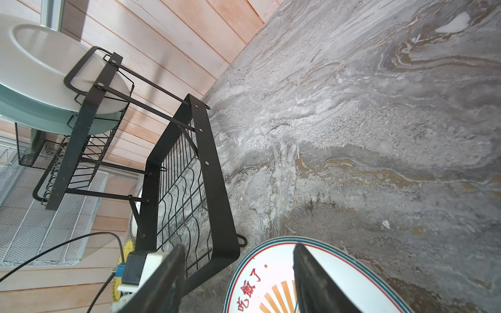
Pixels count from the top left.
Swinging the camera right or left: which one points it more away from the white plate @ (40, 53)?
right

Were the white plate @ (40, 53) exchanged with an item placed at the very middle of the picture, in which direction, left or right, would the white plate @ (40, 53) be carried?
right

